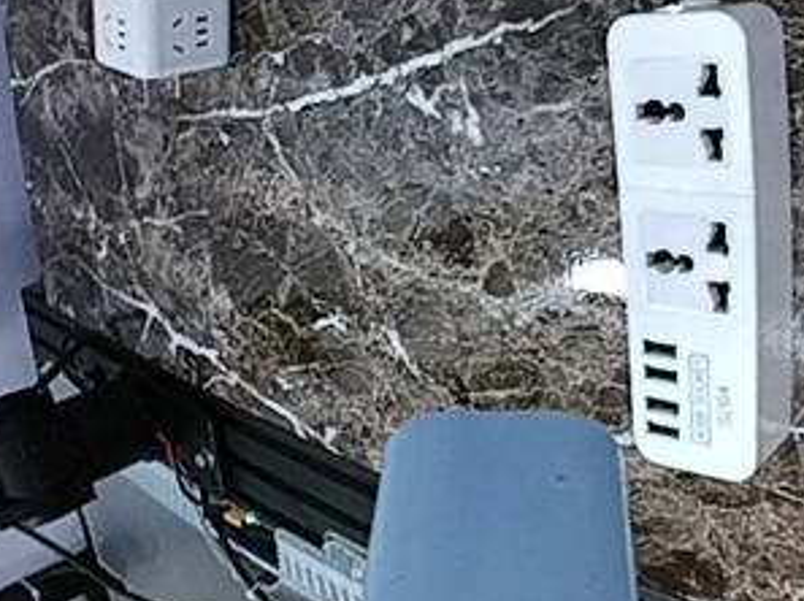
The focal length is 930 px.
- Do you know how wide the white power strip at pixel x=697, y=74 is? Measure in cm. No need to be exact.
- 5 centimetres.
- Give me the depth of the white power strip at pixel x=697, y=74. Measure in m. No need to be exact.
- 0.28 metres.
